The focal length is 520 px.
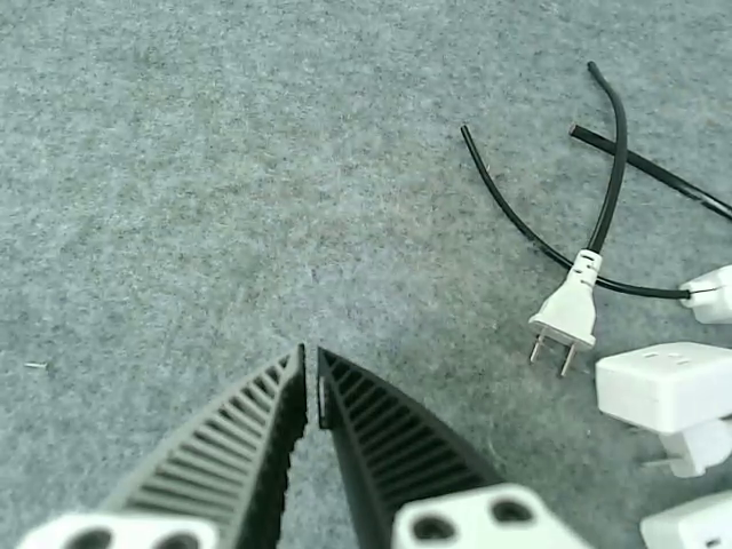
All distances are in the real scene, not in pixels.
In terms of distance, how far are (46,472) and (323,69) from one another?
6.24 inches

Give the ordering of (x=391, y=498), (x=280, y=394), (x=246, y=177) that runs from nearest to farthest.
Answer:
(x=391, y=498) < (x=280, y=394) < (x=246, y=177)

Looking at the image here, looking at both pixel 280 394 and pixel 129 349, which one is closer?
pixel 280 394

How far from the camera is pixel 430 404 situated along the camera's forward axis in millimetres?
161

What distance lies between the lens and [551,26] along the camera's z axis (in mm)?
209

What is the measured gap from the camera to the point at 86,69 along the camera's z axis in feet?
0.611

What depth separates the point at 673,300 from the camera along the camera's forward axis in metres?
0.181

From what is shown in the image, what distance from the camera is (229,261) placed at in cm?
16.8

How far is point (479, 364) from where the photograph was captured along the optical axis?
16.8 cm

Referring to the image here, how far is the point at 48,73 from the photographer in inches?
7.26

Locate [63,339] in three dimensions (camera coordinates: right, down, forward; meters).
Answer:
(-0.086, 0.020, 0.153)

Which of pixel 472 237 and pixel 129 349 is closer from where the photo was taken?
pixel 129 349

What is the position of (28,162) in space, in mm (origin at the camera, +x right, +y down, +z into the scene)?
(-108, -35, 173)

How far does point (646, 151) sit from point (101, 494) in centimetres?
21.4

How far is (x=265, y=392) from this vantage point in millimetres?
106

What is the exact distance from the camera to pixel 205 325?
160 millimetres

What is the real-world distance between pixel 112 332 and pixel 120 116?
0.253 feet

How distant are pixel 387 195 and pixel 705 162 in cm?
12.3

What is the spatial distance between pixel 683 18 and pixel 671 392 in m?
0.163

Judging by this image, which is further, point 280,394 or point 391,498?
point 280,394

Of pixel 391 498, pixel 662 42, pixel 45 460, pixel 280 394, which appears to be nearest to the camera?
pixel 391 498

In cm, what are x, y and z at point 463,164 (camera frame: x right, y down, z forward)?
(4.0, -3.8, 19.0)

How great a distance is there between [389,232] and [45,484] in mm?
124
